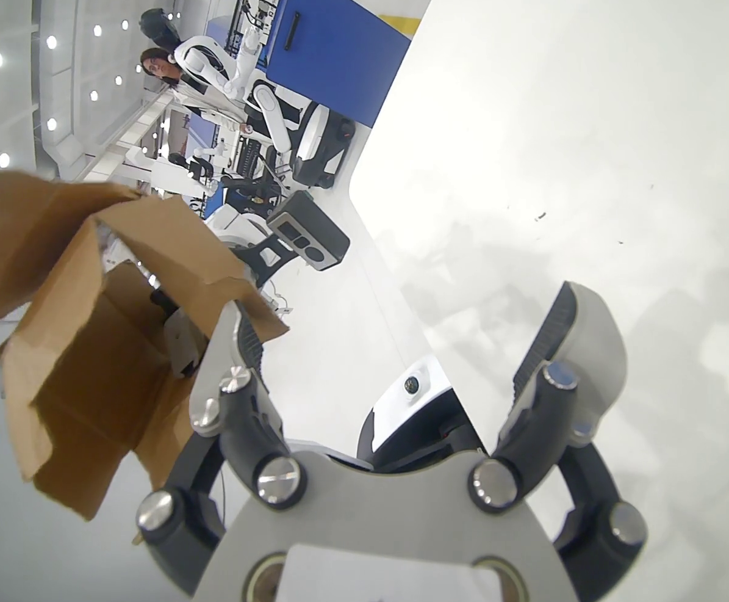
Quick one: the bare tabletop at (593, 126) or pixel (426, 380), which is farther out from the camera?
pixel (426, 380)
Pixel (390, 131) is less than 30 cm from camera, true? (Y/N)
N
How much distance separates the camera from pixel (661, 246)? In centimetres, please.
19.1 cm
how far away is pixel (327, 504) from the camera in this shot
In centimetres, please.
5.6 cm
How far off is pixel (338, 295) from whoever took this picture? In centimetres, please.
229.9 cm
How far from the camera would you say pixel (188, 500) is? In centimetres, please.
7.0 cm
